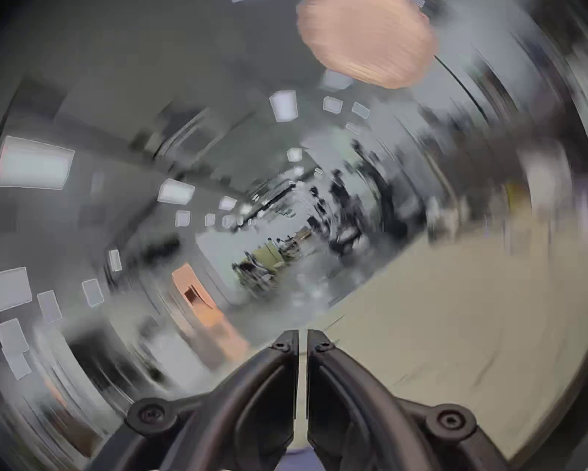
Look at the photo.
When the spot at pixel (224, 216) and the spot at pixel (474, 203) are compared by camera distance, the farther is the spot at pixel (224, 216).
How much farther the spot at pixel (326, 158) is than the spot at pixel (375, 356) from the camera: 5.9 m.
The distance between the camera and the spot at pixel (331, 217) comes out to 4.6 m.
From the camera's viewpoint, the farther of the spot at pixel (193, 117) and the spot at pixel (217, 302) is the spot at pixel (217, 302).
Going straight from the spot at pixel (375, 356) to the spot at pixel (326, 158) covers 6.6 m.
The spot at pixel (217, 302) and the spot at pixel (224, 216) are 3.1 m apart.
